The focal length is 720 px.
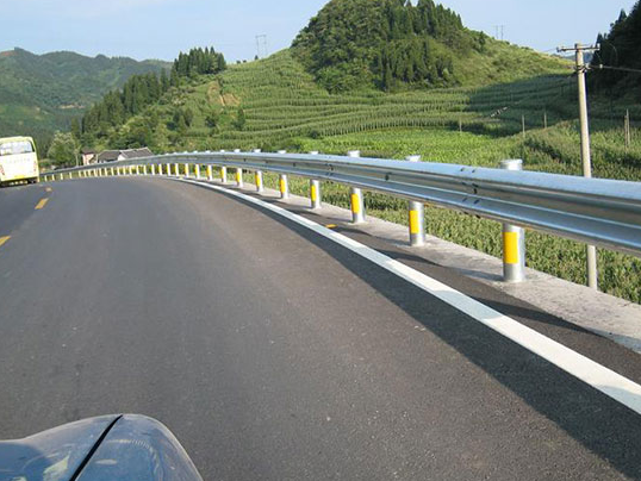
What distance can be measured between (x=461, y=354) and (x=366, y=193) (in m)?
14.0

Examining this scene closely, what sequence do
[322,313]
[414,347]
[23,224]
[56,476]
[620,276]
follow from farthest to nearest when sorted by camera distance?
[23,224] > [620,276] > [322,313] > [414,347] > [56,476]

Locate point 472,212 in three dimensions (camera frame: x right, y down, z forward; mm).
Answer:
(1332, -245, 6293)

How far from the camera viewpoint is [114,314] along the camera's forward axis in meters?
5.90

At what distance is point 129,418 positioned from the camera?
2.11 m

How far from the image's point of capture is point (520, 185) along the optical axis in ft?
17.7

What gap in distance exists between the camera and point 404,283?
19.9 ft

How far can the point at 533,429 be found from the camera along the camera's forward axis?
10.6ft

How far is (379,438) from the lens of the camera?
10.8 ft

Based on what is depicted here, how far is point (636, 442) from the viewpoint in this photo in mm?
2977

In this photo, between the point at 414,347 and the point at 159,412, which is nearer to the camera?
the point at 159,412

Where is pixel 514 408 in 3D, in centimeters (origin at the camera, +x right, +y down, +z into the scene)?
(93, 81, 344)

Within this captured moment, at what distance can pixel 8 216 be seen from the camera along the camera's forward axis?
1452 cm

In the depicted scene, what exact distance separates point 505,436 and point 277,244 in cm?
567

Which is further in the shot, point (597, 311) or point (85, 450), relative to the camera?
point (597, 311)

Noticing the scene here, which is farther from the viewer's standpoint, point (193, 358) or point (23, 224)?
point (23, 224)

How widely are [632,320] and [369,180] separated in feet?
16.3

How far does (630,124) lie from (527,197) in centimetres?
5981

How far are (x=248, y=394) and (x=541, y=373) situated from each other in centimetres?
159

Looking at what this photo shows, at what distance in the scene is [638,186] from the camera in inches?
158

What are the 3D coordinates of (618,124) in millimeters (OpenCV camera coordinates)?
(25662, -9987, 61638)

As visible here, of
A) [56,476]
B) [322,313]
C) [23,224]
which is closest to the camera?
[56,476]

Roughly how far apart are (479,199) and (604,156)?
39809 mm
